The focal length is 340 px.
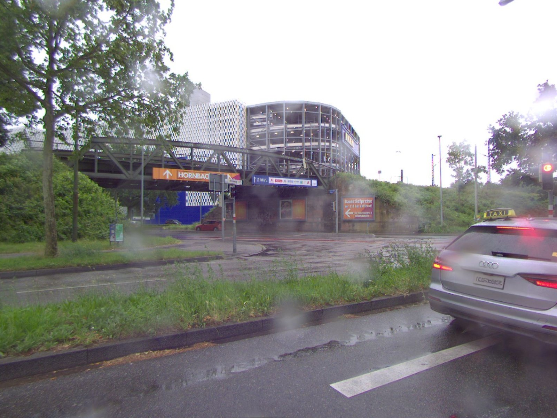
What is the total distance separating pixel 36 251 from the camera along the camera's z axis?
439 inches

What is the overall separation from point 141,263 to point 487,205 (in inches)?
2117

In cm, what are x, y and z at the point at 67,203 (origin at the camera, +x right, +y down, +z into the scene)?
(-1383, -34, 2185)

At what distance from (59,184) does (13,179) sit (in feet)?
8.91

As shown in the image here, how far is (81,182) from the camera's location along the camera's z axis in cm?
2471

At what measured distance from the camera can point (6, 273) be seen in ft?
29.9

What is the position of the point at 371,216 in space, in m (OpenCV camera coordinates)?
(10.71, 0.89, 40.34)

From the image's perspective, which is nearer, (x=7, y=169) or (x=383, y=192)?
(x=7, y=169)

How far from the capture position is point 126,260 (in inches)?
443

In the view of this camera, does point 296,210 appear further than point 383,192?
Yes

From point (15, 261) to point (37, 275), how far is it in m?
1.04

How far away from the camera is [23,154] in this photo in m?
25.1

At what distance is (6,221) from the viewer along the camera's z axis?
63.3 feet

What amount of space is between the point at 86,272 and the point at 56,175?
674 inches

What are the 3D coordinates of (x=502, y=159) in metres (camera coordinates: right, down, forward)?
(35.09, -7.46, 55.77)

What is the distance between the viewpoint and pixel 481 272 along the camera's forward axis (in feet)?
13.0

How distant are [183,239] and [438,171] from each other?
30.2 metres

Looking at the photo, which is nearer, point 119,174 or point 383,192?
point 119,174

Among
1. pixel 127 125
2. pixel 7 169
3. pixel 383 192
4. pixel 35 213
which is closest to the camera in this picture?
pixel 127 125

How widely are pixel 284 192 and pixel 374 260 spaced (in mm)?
39230

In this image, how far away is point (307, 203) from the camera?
4347 cm

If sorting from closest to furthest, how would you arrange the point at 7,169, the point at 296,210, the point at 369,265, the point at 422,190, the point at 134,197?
the point at 369,265
the point at 7,169
the point at 296,210
the point at 422,190
the point at 134,197

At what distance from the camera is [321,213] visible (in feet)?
140
